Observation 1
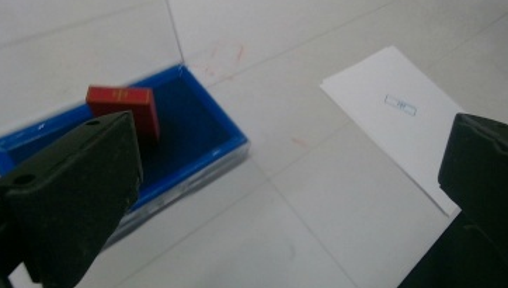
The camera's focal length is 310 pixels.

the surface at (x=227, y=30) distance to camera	29.0 cm
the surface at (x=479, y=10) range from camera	38.4 cm
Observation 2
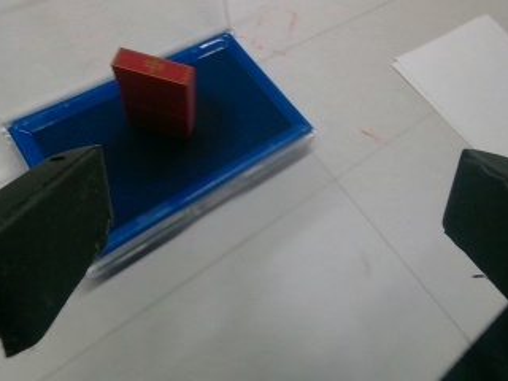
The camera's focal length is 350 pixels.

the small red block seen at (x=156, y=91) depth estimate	15.3 cm
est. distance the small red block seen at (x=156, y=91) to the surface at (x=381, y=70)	16.1 cm
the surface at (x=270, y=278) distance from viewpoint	17.0 cm
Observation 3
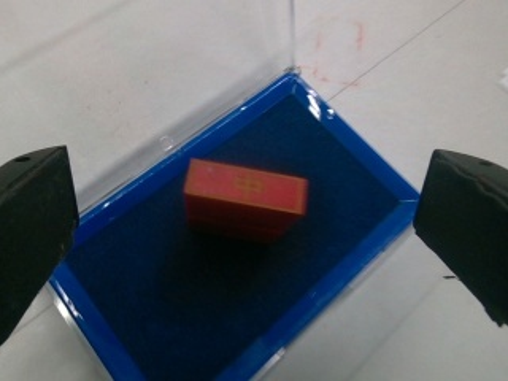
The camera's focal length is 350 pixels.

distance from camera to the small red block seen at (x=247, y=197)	10.4 cm
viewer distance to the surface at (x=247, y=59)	17.9 cm
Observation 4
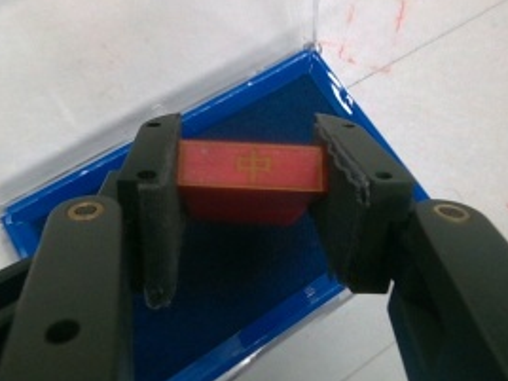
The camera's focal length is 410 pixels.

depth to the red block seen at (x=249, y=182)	9.9 cm
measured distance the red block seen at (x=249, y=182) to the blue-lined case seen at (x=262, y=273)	5.0 cm
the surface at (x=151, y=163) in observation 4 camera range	8.4 cm
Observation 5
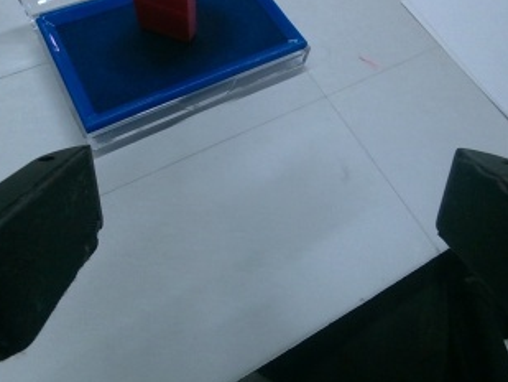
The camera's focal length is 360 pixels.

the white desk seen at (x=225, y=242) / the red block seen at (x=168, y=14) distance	12.6 cm
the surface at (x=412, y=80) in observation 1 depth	29.2 cm
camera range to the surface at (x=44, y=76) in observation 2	19.9 cm
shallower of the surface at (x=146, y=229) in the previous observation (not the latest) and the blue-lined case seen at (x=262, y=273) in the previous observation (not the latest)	The surface at (x=146, y=229) in the previous observation (not the latest)
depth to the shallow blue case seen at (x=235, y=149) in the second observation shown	17.9 cm
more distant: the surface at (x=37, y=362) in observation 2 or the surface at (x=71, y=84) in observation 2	The surface at (x=71, y=84) in observation 2
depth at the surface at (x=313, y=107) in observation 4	16.0 cm
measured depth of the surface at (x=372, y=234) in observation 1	20.5 cm
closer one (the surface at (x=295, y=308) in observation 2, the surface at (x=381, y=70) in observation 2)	The surface at (x=295, y=308) in observation 2
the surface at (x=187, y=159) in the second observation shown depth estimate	17.4 cm
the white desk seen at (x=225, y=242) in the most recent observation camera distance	17.4 cm
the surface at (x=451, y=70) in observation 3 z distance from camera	19.3 cm
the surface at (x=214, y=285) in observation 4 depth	13.6 cm
